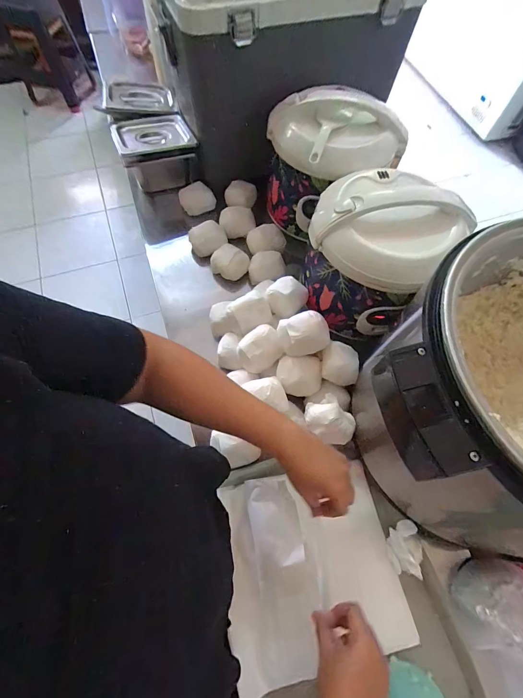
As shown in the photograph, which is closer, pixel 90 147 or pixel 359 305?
pixel 359 305

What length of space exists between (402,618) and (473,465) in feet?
1.123

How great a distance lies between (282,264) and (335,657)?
646mm

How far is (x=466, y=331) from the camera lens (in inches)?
19.85

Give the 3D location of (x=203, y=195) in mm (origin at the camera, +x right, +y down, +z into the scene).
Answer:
(-142, -374, 785)

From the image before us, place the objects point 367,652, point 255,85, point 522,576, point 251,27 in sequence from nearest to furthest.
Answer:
point 367,652
point 522,576
point 251,27
point 255,85

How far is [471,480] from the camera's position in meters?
0.388

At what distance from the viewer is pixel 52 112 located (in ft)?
6.745

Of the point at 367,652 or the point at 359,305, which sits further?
the point at 359,305

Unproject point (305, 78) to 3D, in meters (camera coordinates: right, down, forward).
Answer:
(0.104, -0.641, 0.763)

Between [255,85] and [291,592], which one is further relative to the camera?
[255,85]

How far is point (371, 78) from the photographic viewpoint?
79.4 cm

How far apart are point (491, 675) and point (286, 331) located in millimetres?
585

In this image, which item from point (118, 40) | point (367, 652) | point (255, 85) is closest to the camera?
point (367, 652)

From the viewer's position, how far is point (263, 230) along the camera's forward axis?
0.733 m

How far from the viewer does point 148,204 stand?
84.8 cm

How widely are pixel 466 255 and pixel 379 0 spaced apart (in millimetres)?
607

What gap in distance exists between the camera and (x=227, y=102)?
0.824 metres

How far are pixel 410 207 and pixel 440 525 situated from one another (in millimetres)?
477

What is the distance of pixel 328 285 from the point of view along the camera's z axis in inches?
21.84

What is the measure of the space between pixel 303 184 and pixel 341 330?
0.294 meters

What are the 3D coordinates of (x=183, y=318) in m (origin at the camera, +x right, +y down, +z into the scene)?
(-0.161, -0.063, 0.664)

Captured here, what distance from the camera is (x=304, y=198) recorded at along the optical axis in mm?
653
